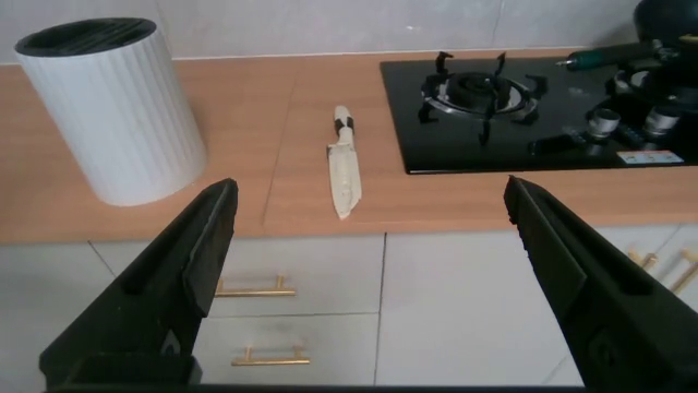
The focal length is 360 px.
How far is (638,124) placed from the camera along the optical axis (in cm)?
59.0

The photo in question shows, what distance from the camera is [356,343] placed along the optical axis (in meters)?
0.672

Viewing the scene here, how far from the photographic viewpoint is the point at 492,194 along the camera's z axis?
0.465 metres

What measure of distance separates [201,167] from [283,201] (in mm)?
144

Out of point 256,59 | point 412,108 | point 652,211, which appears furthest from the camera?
point 256,59

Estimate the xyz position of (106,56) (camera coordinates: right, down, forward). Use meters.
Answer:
(-0.241, -0.140, 0.353)

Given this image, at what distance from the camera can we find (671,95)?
59.0 centimetres

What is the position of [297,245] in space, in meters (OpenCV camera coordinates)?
(-0.066, 0.063, 0.465)

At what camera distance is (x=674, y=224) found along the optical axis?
0.451 meters

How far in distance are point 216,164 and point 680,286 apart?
29.12 inches

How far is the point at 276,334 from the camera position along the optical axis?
0.642 meters

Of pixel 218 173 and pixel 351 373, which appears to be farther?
pixel 351 373

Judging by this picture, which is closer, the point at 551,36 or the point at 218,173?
the point at 218,173

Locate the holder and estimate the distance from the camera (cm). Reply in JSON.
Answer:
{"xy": [112, 107], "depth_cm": 37.6}

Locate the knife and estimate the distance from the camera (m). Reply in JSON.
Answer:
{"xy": [343, 174], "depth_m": 0.481}

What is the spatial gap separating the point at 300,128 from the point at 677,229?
552 millimetres

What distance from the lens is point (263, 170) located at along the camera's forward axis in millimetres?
512

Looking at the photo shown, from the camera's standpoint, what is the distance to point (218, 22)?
81.7 centimetres

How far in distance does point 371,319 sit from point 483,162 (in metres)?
0.320
